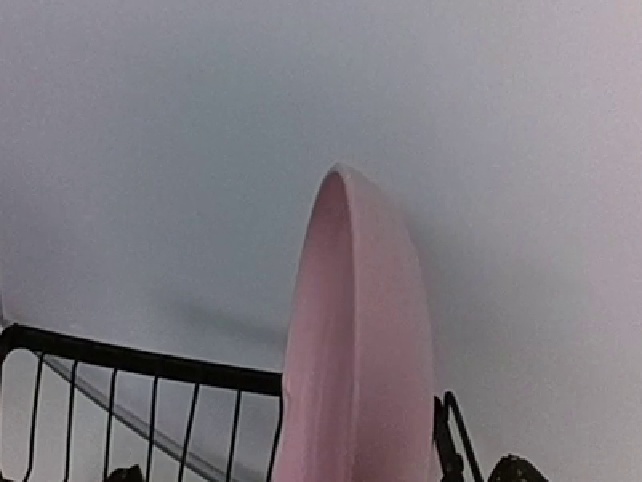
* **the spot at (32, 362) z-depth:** 58.4 centimeters
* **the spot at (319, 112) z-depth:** 35.6 centimeters
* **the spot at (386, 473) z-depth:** 11.4 centimeters
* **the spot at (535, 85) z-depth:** 29.0 centimeters
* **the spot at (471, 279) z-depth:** 34.7 centimeters
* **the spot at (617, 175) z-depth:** 28.5 centimeters
